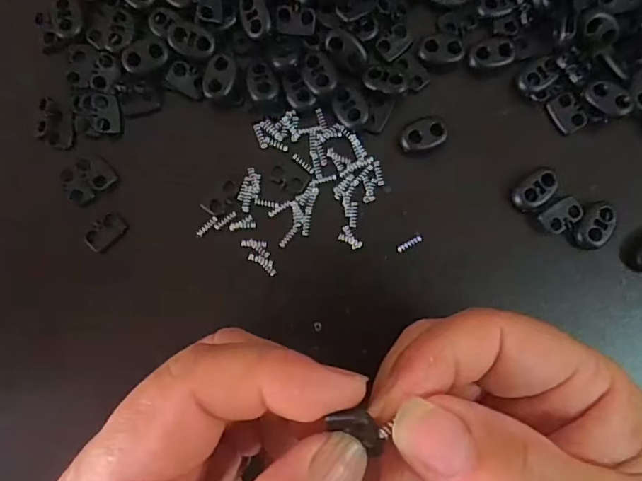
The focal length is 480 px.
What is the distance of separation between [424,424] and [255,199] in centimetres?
12.9

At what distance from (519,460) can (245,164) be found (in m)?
0.16

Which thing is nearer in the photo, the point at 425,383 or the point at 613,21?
the point at 425,383

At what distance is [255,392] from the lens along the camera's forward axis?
110 mm

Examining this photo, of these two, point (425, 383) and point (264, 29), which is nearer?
point (425, 383)

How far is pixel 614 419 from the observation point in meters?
0.12

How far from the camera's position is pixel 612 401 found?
12.6 centimetres

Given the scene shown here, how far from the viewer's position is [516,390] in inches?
5.01

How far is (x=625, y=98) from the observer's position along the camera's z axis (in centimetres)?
20.8

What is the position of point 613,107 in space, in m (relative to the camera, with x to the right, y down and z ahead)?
(0.128, -0.058, 0.209)

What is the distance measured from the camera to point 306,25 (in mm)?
211

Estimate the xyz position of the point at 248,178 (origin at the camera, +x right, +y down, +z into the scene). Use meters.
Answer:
(-0.032, -0.028, 0.213)

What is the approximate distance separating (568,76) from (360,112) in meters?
0.09

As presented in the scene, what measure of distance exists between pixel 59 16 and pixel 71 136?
0.05 meters

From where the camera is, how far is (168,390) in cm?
10.8

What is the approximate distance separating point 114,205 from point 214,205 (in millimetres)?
49

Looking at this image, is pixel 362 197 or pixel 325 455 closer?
pixel 325 455

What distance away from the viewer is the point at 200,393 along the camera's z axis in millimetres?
108

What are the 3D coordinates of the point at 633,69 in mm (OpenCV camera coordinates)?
(139, -76, 213)

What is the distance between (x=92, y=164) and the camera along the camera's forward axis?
214 mm
